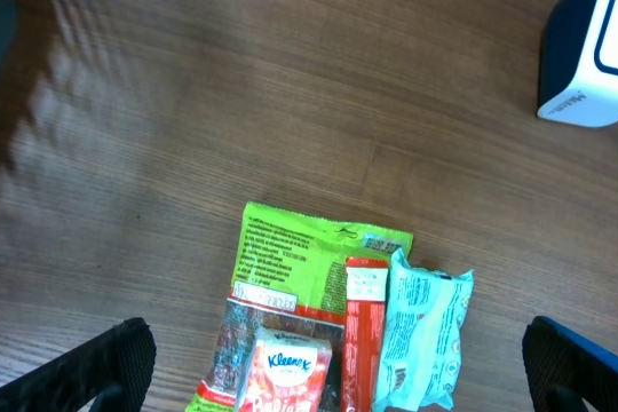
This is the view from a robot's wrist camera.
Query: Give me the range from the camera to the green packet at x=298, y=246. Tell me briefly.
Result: Roughly 0.286 metres from the viewpoint.
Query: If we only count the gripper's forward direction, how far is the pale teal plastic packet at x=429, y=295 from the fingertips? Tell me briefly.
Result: About 0.159 metres along the axis.
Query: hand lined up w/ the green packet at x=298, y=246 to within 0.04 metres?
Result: No
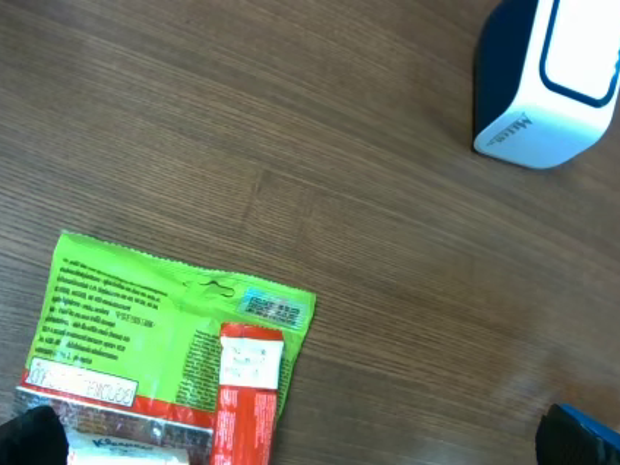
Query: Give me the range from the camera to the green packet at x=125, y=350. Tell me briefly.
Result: Roughly 0.228 metres from the viewpoint.
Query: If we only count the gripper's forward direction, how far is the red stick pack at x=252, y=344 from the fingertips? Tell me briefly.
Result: About 0.132 metres along the axis.
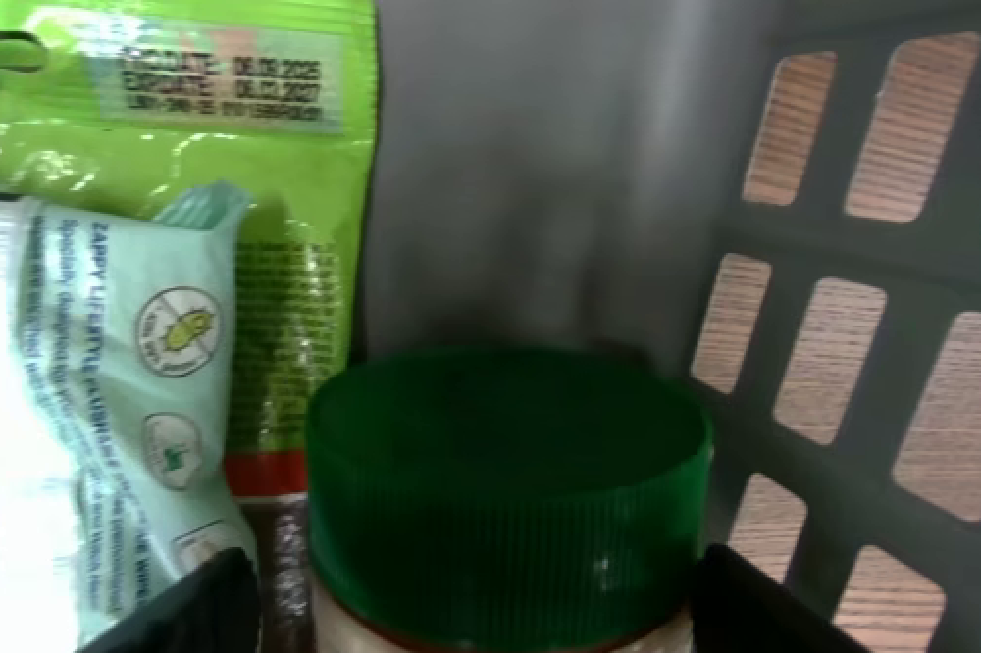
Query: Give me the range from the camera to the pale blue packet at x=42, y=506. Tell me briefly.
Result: Roughly 0.088 metres from the viewpoint.
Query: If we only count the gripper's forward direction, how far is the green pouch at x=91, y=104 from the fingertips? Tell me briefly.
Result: About 0.041 metres along the axis.
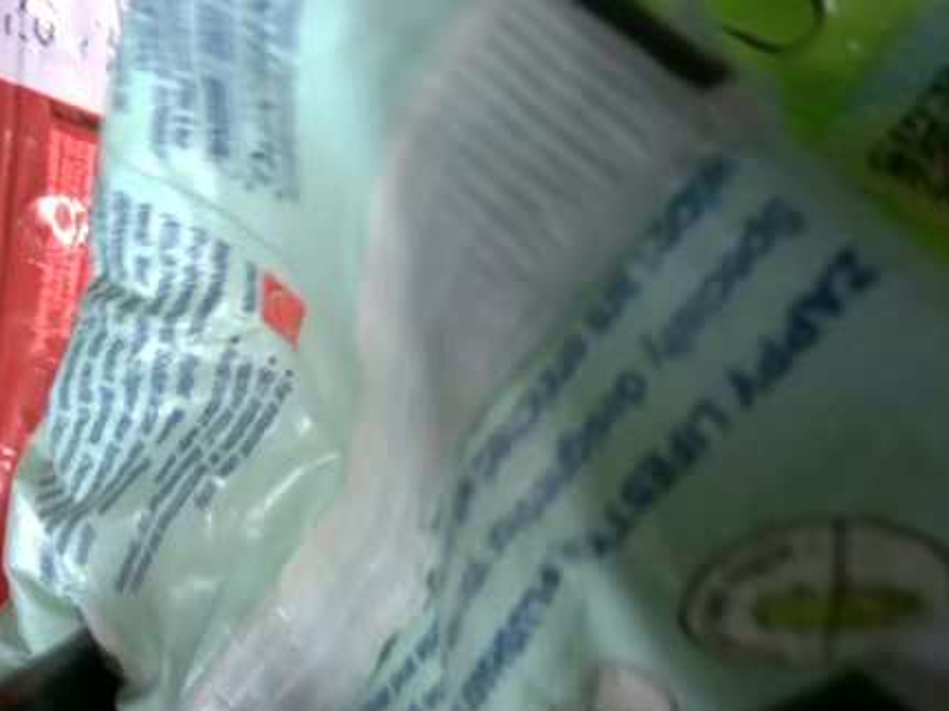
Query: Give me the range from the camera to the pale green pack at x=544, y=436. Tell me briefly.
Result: Roughly 0.071 metres from the viewpoint.
